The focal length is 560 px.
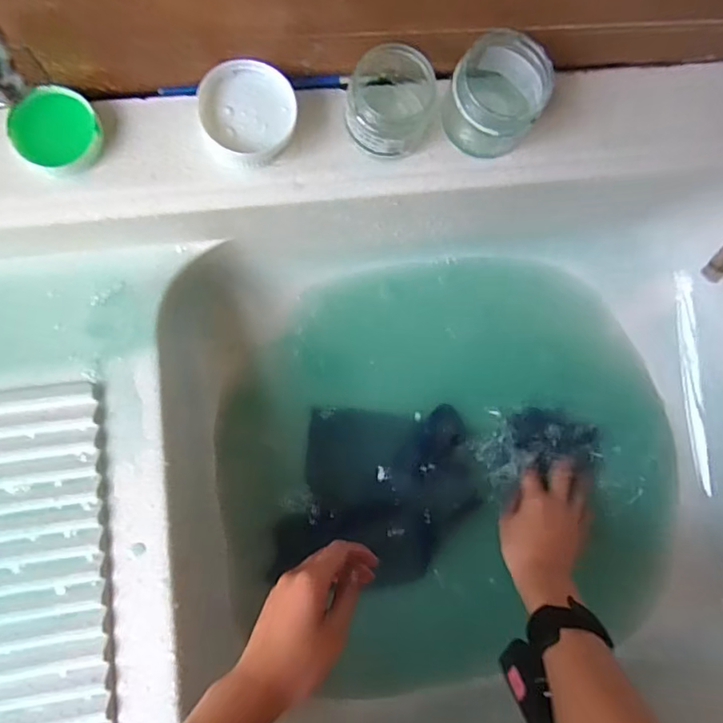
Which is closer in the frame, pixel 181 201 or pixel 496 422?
pixel 181 201

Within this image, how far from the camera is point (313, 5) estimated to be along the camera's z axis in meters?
0.34

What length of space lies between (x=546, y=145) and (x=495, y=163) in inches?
1.60

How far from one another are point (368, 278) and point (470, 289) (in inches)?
4.26

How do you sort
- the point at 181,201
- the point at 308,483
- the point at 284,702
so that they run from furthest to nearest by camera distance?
the point at 308,483
the point at 181,201
the point at 284,702

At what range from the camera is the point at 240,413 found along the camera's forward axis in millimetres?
543

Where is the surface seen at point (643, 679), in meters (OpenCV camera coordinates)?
(0.287, 0.323, 0.567)

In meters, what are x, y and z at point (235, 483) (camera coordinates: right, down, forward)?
(-0.122, 0.118, 0.538)

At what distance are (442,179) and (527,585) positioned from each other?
13.76 inches

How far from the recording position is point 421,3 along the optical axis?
34.1cm

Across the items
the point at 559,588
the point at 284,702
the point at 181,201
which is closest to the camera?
the point at 284,702

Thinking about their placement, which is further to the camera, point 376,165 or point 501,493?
point 501,493

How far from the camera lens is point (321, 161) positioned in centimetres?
40.3

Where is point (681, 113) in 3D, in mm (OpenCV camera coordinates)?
(245, -190, 426)

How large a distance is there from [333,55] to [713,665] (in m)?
0.63

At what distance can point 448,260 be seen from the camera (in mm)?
571

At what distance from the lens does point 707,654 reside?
538 mm

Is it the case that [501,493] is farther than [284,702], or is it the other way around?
[501,493]

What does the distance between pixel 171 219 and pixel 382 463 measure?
0.980 ft

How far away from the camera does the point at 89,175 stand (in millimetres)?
390

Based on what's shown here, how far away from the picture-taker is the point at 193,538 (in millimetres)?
464

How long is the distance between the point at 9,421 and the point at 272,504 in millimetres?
235

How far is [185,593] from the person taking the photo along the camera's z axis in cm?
43.4
